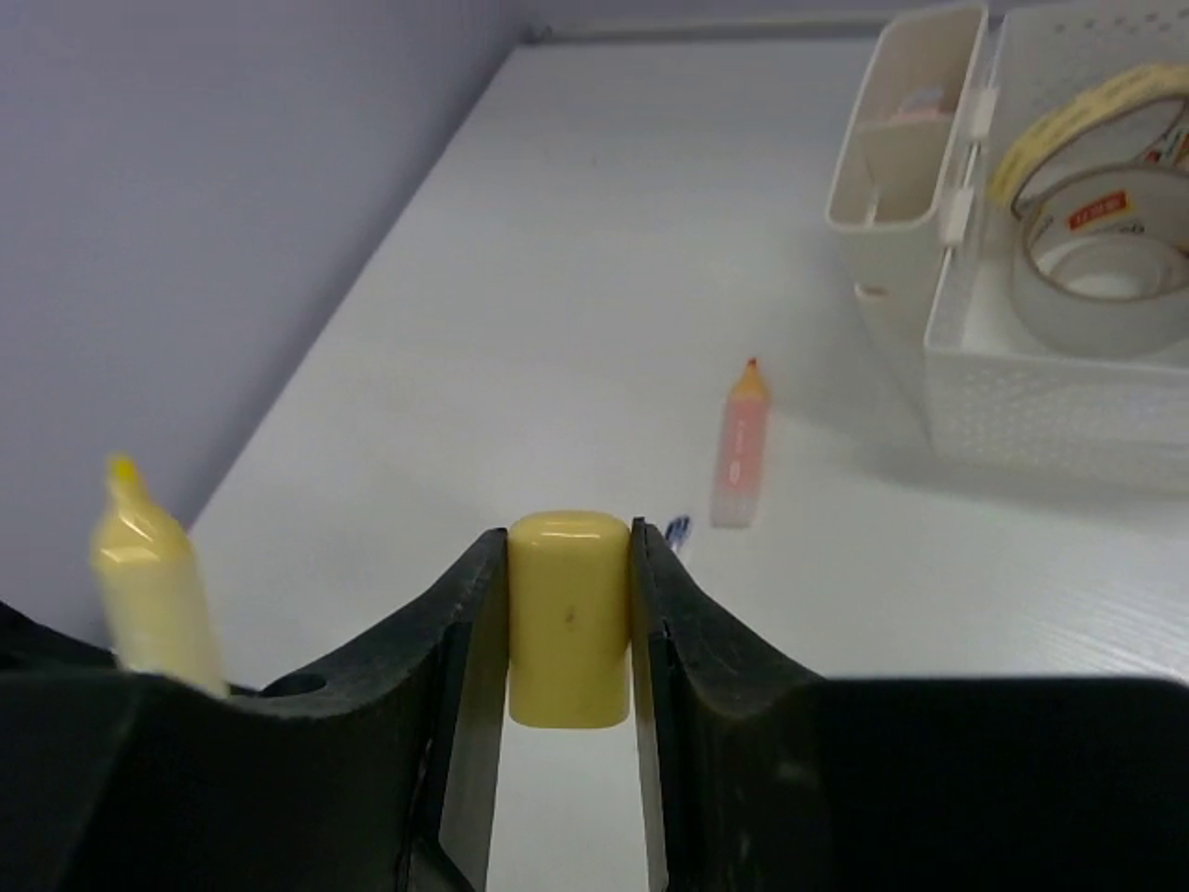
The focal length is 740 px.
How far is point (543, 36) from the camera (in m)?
0.744
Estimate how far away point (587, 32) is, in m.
0.704
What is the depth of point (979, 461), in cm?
36.1
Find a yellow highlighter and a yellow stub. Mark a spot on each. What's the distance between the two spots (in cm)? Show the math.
Yellow highlighter: pixel (142, 556), depth ≈ 17.7 cm
Yellow stub: pixel (567, 556), depth ≈ 13.0 cm
Gap across the image ≈ 10.6 cm
Depth gap = 17.7 - 13.0 = 4.7 cm
Distance = √(gap across the image² + depth gap²) = √(10.6² + 4.7²) = 11.6 cm
